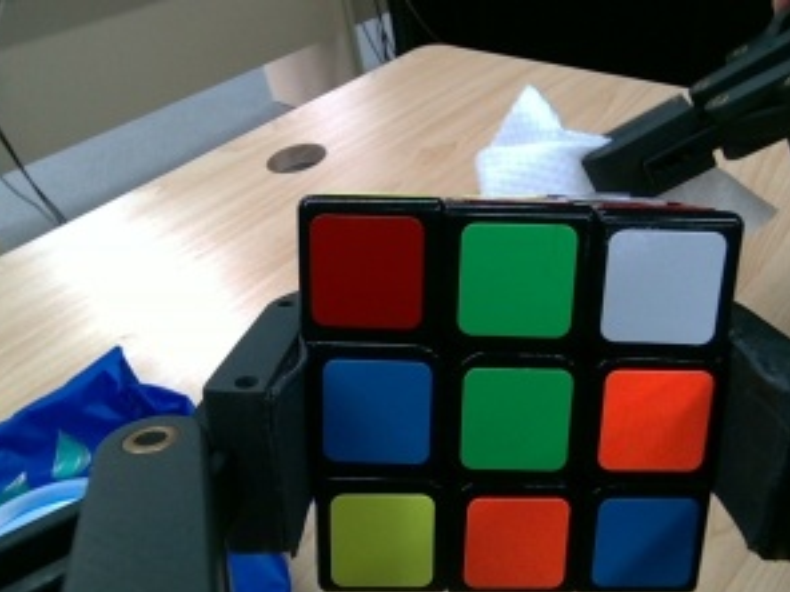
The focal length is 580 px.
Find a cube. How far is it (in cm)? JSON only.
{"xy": [516, 401], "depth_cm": 8.3}
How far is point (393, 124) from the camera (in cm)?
49.4
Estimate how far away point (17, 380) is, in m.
0.32
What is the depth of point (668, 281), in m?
0.08
